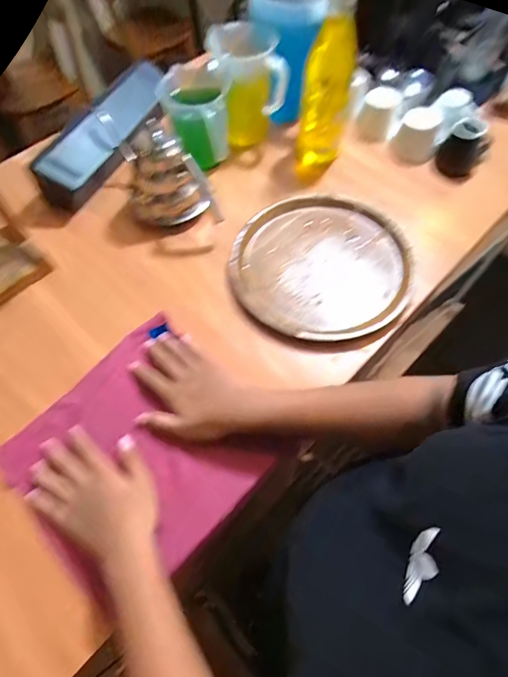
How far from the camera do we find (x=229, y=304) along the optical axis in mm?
613

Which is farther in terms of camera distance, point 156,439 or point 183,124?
point 183,124

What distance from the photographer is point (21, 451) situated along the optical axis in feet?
1.675

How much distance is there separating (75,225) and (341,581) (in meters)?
0.670

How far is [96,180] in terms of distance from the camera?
0.756 metres

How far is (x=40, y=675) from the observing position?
0.411 meters

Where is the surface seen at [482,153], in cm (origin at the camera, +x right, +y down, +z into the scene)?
(42.8, -34.6, 73.0)

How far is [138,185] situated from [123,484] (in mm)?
481

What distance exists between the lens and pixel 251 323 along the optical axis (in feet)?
1.948

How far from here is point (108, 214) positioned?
693 mm

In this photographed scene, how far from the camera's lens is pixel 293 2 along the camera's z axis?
0.748 metres

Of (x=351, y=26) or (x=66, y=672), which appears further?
(x=351, y=26)

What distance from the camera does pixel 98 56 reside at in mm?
2217

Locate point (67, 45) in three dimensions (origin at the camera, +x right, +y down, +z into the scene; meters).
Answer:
(-0.906, -1.427, 1.908)

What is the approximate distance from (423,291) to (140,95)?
0.623 meters

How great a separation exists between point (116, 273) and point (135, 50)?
201.1 centimetres

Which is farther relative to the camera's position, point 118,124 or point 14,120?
point 14,120

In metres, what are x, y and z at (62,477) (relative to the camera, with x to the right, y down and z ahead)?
(-0.239, 0.173, 0.486)

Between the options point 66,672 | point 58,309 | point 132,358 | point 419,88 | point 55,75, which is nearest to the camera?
point 66,672

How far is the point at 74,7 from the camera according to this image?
2.043 meters

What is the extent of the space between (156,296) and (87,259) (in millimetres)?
145

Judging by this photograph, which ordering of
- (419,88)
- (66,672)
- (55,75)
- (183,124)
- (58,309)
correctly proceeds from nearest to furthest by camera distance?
(66,672), (58,309), (183,124), (419,88), (55,75)

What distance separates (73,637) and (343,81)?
2.764 feet
